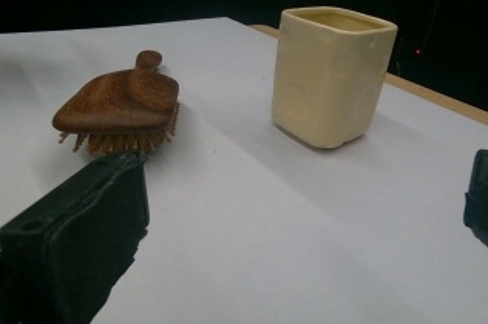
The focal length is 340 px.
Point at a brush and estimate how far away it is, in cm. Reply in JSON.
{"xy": [119, 113], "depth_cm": 23.1}
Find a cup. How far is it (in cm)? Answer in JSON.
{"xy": [335, 42], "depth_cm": 25.0}
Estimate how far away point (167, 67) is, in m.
0.44
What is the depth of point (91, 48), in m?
0.47
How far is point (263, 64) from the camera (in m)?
0.49
